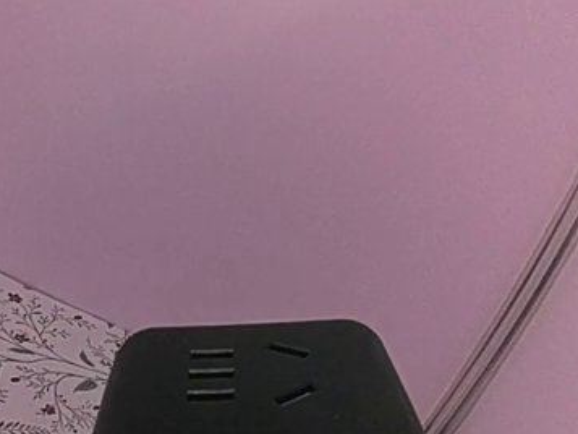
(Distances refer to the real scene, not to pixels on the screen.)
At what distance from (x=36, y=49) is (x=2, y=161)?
0.448 feet

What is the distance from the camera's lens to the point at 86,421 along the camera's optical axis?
1.537 feet

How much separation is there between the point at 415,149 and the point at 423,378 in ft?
0.96

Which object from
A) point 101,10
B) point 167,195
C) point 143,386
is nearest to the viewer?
point 143,386

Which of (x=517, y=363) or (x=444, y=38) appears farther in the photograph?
(x=517, y=363)

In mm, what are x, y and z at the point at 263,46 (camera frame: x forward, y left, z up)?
(549, 25, 175)

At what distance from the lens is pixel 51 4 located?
0.53m

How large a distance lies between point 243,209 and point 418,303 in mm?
234

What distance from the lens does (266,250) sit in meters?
0.61

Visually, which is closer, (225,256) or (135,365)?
(135,365)

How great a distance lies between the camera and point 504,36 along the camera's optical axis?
54.9cm

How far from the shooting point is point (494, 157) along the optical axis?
587mm

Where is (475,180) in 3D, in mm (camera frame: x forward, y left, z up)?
(595, -209, 41)

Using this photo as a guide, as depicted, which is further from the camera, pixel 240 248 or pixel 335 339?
pixel 240 248

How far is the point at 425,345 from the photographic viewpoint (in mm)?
656

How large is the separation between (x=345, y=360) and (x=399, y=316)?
0.56 meters

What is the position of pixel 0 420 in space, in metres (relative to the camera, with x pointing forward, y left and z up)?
(0.412, 0.249, -0.177)

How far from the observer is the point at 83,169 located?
0.58 m

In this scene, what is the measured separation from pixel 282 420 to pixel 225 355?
0.82 inches

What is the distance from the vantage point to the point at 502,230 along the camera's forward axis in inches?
24.15

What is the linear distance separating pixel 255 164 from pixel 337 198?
0.317 feet

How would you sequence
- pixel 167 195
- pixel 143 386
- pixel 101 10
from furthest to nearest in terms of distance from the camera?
pixel 167 195, pixel 101 10, pixel 143 386

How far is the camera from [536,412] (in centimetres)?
53.1
